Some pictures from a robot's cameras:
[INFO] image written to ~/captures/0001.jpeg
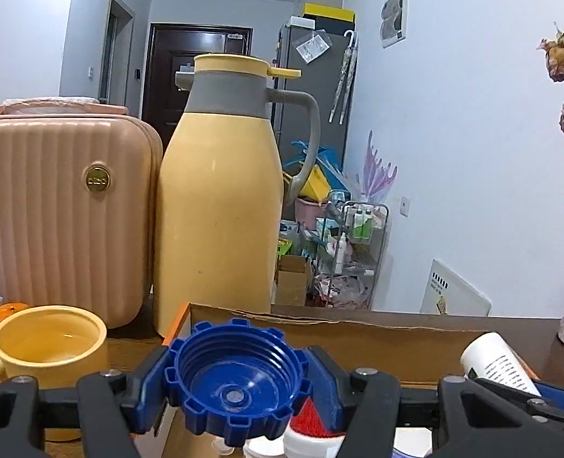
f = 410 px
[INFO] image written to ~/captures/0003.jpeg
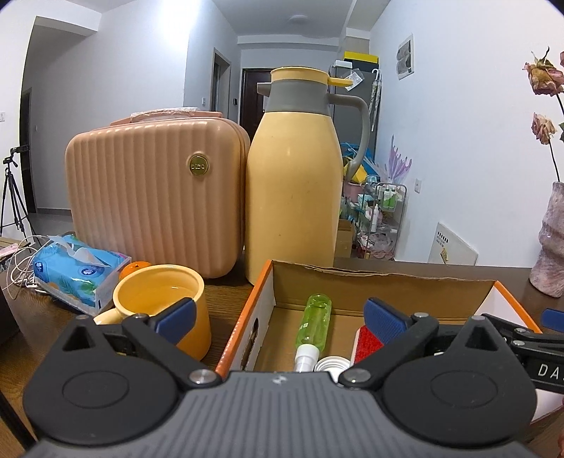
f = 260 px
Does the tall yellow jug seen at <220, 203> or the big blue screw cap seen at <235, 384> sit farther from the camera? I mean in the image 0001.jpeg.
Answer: the tall yellow jug
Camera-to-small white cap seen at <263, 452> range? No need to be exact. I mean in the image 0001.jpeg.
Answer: 26 centimeters
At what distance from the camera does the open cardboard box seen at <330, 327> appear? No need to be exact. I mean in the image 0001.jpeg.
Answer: 38 centimeters
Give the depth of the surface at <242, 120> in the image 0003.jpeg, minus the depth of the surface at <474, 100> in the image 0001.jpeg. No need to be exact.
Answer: 293 centimeters
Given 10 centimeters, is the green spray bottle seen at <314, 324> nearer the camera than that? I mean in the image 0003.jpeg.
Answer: no
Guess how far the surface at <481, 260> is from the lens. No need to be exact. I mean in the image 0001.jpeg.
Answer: 122 centimeters
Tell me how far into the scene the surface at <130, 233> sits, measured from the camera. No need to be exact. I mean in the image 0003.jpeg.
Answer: 35 centimeters
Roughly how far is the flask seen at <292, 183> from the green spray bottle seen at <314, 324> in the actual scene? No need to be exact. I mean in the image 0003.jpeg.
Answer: 17 centimeters
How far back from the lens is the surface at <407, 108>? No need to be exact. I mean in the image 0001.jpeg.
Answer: 189 centimeters
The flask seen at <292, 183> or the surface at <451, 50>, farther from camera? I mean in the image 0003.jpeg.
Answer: the surface at <451, 50>
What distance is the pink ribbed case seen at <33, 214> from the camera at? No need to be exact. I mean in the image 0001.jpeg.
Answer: 36 centimeters
